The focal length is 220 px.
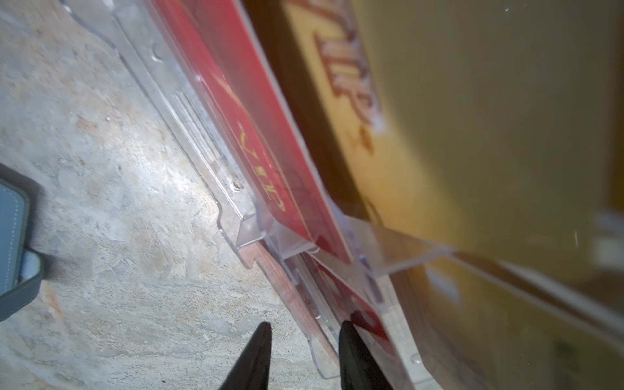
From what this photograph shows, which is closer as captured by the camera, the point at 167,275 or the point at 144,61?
the point at 144,61

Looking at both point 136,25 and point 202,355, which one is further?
point 202,355

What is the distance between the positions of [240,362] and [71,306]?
16.1 cm

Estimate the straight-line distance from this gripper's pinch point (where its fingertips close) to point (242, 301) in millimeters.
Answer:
68

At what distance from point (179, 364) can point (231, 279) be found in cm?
9.5

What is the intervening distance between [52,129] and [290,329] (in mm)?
172

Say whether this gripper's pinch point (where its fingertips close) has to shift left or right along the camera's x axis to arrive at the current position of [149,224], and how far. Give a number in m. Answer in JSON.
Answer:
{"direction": "left", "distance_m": 0.086}

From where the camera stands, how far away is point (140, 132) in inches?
4.20

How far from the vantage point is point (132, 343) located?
16.5cm

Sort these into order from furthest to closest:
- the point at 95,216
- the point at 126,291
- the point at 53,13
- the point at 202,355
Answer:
the point at 202,355, the point at 126,291, the point at 95,216, the point at 53,13

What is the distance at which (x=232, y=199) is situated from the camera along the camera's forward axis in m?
0.121

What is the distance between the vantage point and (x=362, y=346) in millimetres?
76

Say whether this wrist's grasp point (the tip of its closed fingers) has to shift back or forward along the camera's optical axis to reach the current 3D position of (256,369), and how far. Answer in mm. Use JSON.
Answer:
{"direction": "back", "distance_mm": 27}

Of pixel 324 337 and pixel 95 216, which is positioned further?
pixel 324 337

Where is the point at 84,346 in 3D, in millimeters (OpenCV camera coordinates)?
(-166, 97, 166)

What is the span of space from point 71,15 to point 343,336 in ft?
0.532

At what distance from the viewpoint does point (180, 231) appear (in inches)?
5.06

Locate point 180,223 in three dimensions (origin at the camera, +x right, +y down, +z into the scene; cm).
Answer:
(-6.9, 0.7, 12.7)

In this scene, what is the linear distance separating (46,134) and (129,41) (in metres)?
0.062

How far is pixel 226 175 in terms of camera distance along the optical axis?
0.380ft

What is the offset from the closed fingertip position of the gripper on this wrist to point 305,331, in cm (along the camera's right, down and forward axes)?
(0.4, 3.2, 6.7)

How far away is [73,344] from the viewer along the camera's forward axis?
16.5cm

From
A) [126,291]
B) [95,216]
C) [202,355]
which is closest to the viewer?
[95,216]

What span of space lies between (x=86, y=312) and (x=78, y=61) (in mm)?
149

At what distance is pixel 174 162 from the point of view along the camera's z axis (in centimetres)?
11.3

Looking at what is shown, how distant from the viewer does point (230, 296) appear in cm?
14.8

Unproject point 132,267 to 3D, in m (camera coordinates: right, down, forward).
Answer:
(-0.106, 0.033, 0.138)
